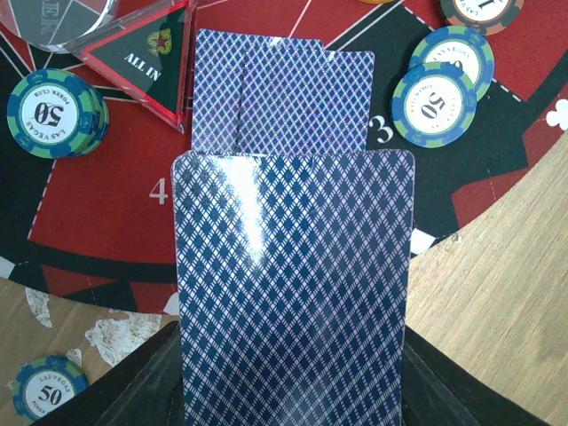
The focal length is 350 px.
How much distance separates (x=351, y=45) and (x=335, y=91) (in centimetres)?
2.7

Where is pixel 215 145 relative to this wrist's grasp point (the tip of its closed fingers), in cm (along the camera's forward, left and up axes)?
(7.3, 3.3, 6.8)

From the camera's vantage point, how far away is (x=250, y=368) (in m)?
0.079

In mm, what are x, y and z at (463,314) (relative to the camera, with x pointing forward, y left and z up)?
(178, -93, -50)

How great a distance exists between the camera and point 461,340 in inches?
7.03

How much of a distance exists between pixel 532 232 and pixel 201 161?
0.587 ft

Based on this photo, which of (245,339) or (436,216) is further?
(436,216)

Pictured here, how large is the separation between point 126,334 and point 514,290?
0.202 metres

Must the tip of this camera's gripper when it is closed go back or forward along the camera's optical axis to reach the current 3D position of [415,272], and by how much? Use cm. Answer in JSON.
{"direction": "forward", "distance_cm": 8.2}

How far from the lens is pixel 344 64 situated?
0.165 m

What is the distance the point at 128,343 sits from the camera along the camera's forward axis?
18.1 cm

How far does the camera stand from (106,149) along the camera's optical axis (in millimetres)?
175

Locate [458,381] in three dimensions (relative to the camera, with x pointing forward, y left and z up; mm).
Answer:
(60, -31, -29)

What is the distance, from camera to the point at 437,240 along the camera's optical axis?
174 millimetres

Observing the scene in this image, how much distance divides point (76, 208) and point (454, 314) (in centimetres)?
20.1

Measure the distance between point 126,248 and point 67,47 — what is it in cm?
10.2

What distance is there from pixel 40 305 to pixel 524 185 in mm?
258

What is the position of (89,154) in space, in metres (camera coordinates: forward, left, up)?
(0.175, 0.098, 0.031)

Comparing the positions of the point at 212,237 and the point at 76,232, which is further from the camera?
the point at 76,232

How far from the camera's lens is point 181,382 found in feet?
0.279

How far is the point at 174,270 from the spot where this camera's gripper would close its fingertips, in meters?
0.099

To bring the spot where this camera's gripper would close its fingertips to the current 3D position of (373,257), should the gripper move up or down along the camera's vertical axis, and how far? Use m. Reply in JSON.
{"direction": "up", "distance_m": 0.025}

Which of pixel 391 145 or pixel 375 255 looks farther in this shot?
pixel 391 145

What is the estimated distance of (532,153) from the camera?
0.564ft

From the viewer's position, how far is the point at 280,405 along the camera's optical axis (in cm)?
8.1
